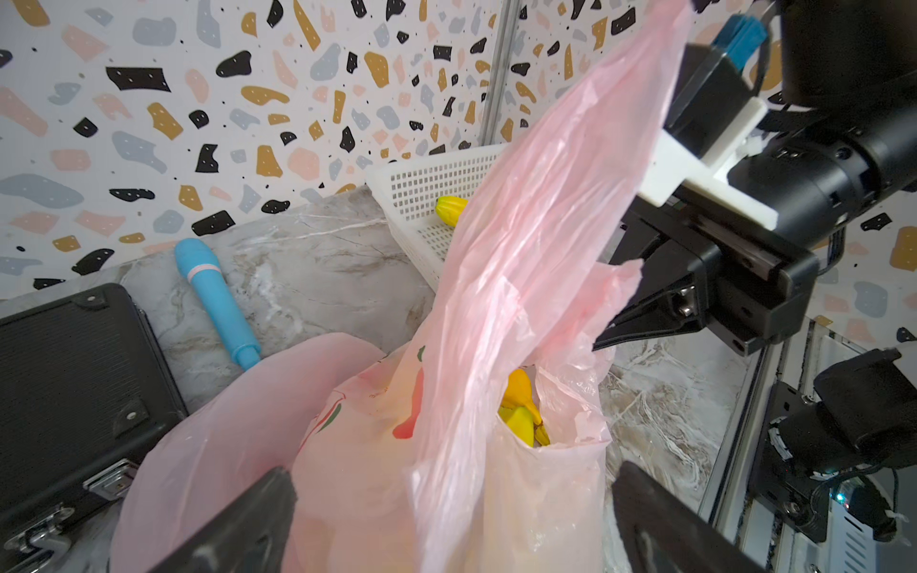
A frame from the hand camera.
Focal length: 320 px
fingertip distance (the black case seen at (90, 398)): 358 millimetres
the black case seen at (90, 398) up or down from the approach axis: Down
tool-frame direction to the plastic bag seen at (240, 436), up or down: Down
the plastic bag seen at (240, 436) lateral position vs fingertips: Left: 172 millimetres
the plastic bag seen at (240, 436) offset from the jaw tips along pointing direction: 123 millimetres
